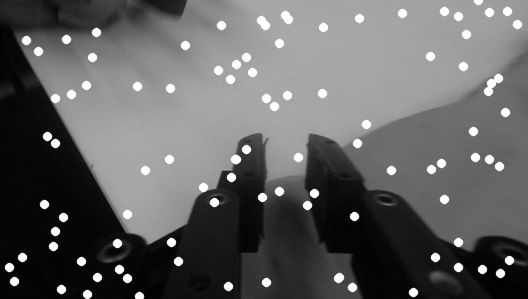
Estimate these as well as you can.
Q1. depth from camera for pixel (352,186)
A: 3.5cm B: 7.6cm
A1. B

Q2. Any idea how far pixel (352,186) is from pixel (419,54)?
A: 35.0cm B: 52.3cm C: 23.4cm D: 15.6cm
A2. C

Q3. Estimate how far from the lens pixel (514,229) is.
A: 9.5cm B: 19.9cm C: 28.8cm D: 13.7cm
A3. D

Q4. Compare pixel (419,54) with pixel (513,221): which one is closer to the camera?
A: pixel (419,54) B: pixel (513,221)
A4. B

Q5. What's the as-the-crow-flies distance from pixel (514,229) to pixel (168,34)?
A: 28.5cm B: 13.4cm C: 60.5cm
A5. A

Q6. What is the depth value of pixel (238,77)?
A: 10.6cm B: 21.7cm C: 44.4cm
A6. B

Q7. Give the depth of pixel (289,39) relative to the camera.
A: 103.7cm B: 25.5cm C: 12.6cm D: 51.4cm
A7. B

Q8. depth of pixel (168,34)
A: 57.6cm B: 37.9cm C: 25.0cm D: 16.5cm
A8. C

